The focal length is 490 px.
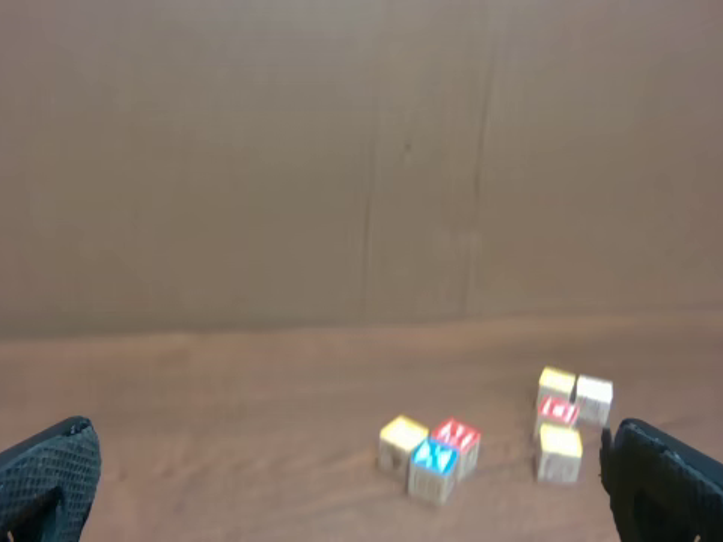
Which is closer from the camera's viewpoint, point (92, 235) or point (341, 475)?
point (341, 475)

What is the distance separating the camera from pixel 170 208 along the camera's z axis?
0.58 m

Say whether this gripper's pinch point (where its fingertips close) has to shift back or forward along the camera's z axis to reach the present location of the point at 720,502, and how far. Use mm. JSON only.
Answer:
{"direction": "back", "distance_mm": 28}

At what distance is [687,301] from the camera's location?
77.6cm

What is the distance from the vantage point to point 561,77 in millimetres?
625

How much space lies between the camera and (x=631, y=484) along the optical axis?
0.285 ft

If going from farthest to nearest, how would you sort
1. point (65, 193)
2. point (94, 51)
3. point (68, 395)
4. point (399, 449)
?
1. point (65, 193)
2. point (94, 51)
3. point (68, 395)
4. point (399, 449)

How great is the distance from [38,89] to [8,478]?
593 millimetres

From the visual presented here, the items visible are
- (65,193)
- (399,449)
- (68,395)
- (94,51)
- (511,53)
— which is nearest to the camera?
(399,449)

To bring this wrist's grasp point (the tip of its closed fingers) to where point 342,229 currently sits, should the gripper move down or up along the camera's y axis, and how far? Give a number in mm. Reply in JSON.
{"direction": "up", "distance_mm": 87}

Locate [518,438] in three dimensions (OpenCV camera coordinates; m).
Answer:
(0.143, 0.153, 0.448)

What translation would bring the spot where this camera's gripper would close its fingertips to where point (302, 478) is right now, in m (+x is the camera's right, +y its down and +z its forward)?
(-0.044, 0.130, 0.290)

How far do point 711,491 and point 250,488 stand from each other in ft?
1.18

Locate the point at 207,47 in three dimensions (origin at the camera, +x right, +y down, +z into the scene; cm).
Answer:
(-17.2, -24.9, 53.7)

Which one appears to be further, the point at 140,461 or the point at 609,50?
the point at 609,50

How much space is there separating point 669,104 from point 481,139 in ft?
0.89

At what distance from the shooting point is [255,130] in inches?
22.57

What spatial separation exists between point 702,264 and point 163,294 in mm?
789

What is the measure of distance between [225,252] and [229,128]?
150mm

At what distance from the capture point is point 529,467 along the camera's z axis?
1.350 ft

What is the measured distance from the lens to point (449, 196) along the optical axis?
644 millimetres

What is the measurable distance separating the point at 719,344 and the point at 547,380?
33.4 centimetres

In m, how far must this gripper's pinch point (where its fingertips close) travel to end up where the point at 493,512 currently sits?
0.32

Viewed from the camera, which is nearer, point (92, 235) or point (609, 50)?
point (92, 235)

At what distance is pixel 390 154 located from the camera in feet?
2.00

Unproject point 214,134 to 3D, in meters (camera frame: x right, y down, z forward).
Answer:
(-0.172, -0.160, 0.567)

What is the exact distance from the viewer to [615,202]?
0.70 metres
